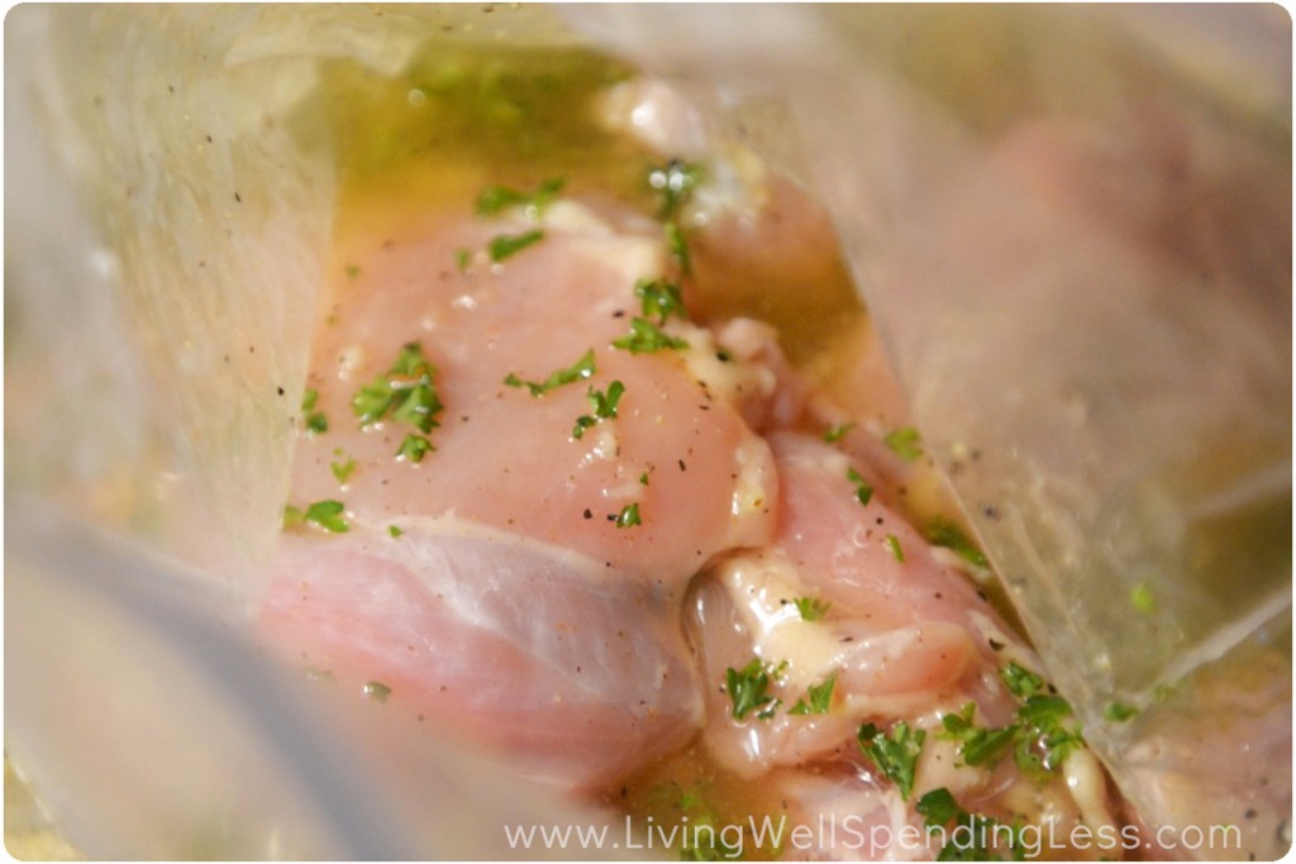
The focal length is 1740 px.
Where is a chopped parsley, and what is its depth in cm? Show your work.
Pixel: (401, 392)
Endpoints: (358, 418), (436, 372)
Apparent size = sqrt((436 - 358)**2 + (418 - 372)**2) = 91 px
Real size ~ 1.6 cm
Depth = focal length * real size / apparent size = 1740 * 1.6 / 91 = 30.6 cm
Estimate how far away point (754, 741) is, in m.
0.305
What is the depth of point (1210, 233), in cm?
29.7
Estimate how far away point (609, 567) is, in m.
0.298
